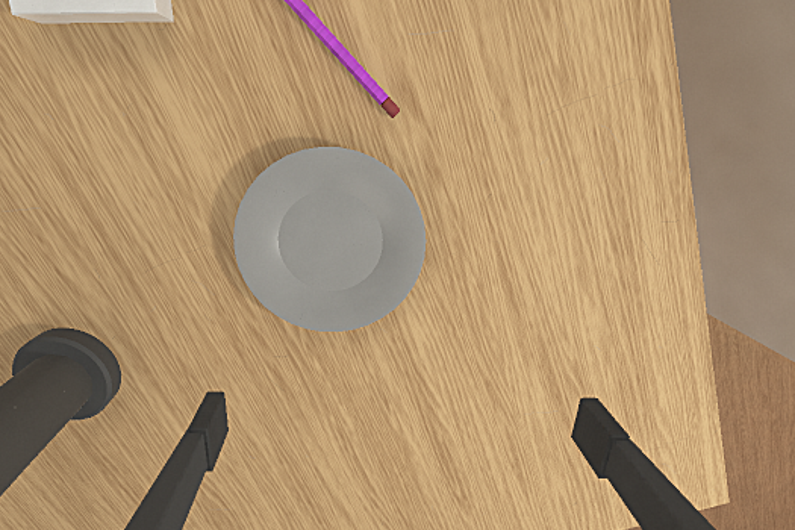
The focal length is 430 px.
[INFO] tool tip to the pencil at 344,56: 10.6 in
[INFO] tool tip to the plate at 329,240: 9.7 in
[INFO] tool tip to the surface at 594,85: 12.4 in
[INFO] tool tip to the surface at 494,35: 11.6 in
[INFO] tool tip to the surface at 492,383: 12.5 in
